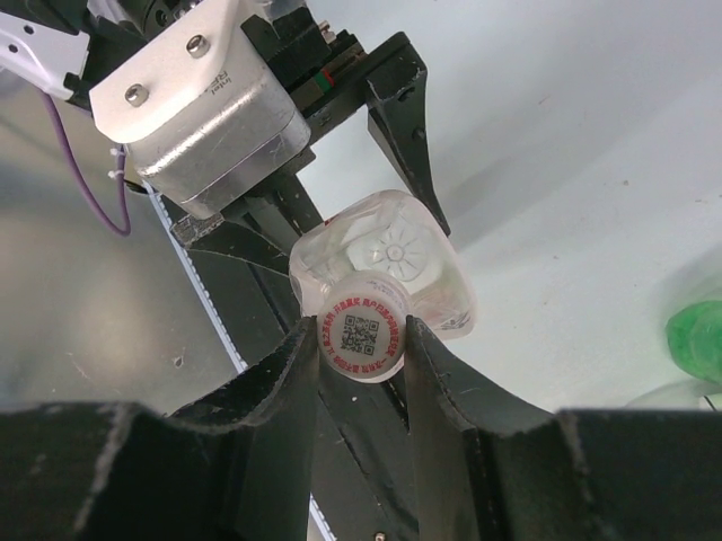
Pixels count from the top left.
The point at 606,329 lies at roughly 37.5 cm from the camera.
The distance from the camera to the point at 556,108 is 40.0 cm.
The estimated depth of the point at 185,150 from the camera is 10.7 cm.
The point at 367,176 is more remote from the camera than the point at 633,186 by 6.8 cm.
